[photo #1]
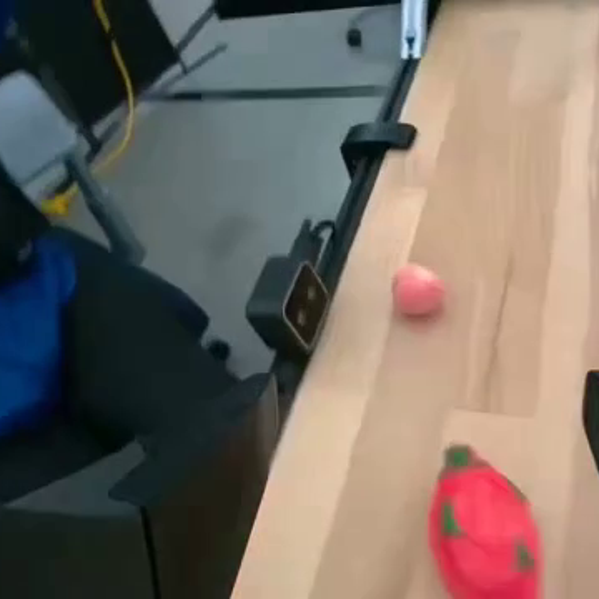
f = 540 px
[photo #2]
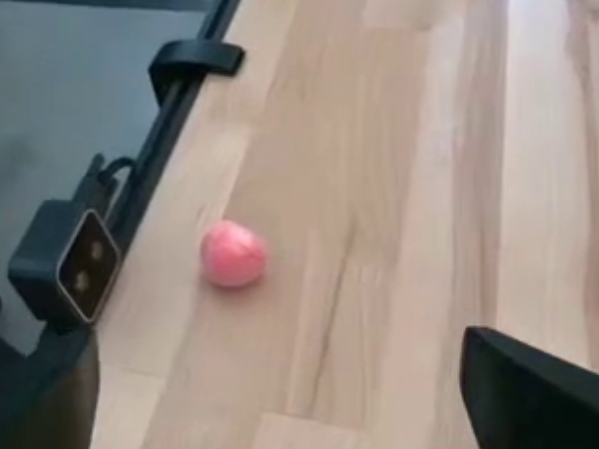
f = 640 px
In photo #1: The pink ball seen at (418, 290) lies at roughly 327 mm from the camera.
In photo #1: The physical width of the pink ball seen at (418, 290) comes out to 32 mm.
